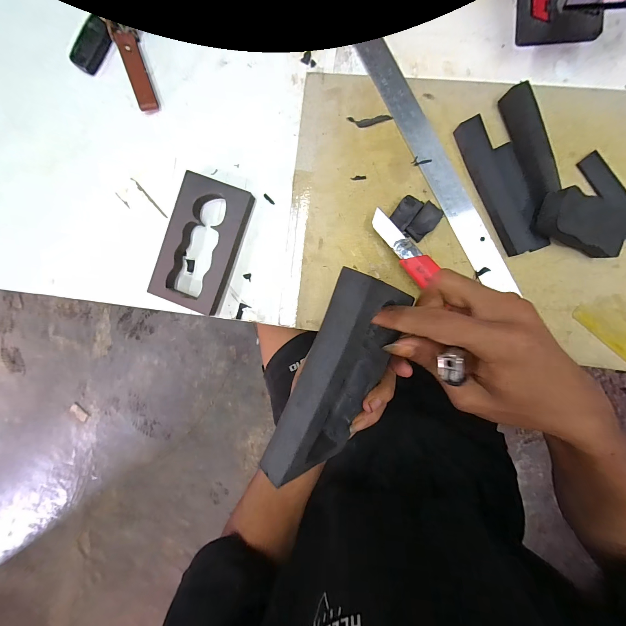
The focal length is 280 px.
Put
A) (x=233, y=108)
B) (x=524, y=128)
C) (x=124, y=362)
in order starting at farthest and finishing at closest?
(x=124, y=362), (x=233, y=108), (x=524, y=128)

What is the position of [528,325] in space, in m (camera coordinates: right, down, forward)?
(0.122, 0.007, 0.161)

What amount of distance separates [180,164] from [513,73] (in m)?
0.37

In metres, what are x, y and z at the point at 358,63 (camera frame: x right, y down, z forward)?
(0.049, -0.269, 0.307)

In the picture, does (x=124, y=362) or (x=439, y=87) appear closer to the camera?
(x=439, y=87)

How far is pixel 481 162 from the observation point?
0.29 meters

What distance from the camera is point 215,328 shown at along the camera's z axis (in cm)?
103.6

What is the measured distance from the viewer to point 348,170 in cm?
31.2

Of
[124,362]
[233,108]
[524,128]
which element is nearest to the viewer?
[524,128]

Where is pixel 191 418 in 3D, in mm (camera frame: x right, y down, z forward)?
(-470, 405, 1094)

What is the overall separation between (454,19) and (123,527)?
1754 millimetres

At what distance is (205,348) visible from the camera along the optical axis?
1.05 m

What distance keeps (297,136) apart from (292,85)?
0.06 meters

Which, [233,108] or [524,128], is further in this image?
[233,108]

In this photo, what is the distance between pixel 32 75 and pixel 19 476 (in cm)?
164.1

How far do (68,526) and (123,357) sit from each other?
0.81 meters

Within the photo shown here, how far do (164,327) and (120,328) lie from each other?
0.583ft

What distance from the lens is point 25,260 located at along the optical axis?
36.7cm

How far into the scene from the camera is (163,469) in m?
1.13

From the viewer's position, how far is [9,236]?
1.211ft

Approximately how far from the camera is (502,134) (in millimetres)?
296

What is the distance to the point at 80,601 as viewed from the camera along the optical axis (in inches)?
48.83
